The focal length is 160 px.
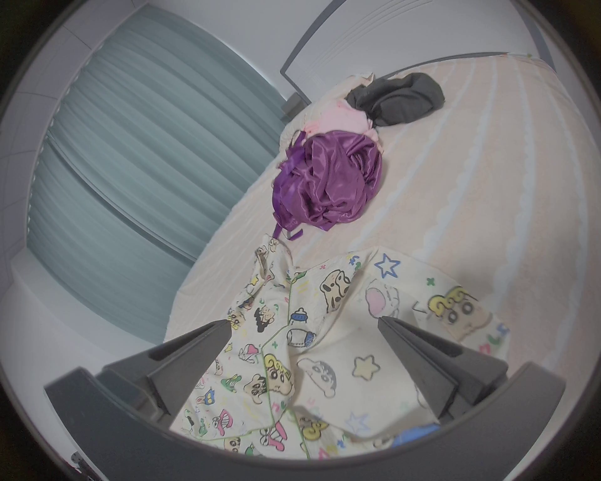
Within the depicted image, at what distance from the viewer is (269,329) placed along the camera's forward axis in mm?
221

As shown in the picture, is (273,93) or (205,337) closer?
(205,337)

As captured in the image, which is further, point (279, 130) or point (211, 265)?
point (279, 130)

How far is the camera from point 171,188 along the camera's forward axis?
1.120m

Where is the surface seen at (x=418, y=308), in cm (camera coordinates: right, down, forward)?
(10.1, 5.8, 11.3)

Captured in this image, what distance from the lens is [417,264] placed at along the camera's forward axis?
0.131 m

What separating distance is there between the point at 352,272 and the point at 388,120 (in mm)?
361

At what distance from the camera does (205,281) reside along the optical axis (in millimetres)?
618

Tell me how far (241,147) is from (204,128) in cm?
35.8

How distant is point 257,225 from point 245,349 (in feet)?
1.185

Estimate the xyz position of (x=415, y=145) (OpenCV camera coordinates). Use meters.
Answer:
(0.196, -0.162, 0.212)

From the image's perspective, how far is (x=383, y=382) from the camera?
0.319 ft

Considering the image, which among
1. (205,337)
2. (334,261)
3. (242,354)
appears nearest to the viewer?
(205,337)

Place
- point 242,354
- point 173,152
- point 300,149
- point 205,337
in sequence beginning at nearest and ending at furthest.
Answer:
1. point 205,337
2. point 242,354
3. point 300,149
4. point 173,152

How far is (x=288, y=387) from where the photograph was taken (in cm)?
13.3

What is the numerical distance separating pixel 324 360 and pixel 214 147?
153.5cm

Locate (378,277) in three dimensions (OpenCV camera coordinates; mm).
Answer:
(81, 37, 155)

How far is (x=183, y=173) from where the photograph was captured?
1121mm

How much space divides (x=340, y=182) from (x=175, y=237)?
5.257 ft

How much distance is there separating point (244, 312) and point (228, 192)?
1.299 meters

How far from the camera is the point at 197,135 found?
3.443 ft

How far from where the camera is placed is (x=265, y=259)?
0.338 m

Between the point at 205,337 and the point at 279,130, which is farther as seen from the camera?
the point at 279,130
